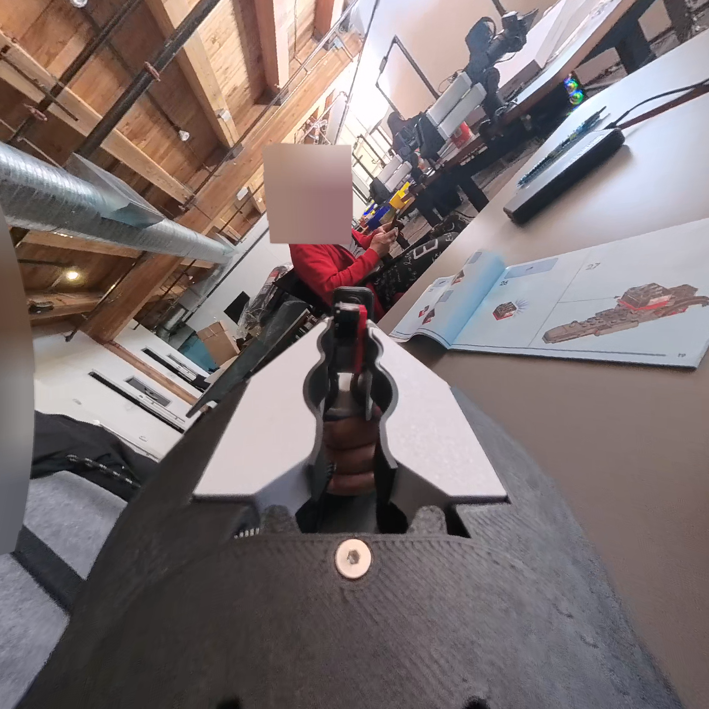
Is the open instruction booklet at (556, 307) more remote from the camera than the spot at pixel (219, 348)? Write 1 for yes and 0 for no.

0

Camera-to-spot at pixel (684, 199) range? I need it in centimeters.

22.9 centimetres

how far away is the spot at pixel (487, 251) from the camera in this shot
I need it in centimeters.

35.1 centimetres

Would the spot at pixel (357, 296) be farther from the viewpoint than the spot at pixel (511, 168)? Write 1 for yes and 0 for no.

0

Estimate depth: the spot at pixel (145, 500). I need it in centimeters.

6.2 centimetres

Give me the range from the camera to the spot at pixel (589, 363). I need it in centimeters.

19.9 centimetres

